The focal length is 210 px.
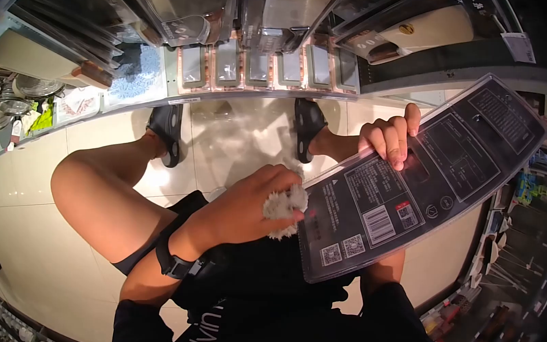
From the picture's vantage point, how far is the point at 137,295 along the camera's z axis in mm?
216

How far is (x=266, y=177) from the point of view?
0.251 metres

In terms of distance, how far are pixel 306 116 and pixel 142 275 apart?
62.3 centimetres

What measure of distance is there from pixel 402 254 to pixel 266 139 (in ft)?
1.901

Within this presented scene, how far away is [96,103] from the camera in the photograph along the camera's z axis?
1.415 ft

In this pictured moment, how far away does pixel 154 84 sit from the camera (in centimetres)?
47.2

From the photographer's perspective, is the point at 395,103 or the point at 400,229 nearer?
the point at 400,229

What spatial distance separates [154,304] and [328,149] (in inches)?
24.58

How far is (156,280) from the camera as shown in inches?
9.10

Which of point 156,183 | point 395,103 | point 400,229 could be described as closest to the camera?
point 400,229

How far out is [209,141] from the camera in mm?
710

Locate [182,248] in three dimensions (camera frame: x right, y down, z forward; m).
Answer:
(-0.110, 0.093, 0.226)

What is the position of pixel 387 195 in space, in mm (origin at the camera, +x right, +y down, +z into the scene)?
(123, 25, 200)

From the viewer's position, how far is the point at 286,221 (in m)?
0.229

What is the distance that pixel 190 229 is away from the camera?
0.761ft

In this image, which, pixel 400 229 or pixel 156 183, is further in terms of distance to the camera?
pixel 156 183

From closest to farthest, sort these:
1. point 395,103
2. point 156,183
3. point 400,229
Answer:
point 400,229 → point 156,183 → point 395,103

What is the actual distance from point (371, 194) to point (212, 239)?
189 mm

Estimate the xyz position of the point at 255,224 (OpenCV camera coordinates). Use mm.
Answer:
(-20, 59, 230)

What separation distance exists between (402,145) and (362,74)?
2.448ft

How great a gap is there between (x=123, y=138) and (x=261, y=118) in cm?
51.8

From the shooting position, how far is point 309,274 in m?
0.204
